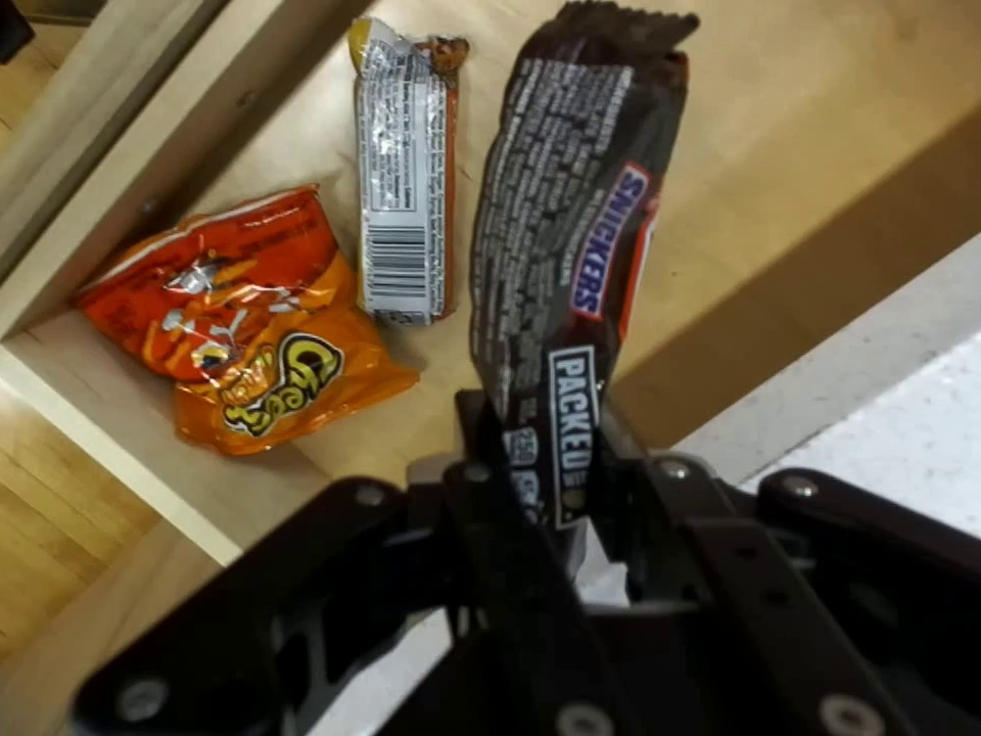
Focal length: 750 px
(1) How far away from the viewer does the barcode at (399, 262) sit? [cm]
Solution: 31.9 cm or so.
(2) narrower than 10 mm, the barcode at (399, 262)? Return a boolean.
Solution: false
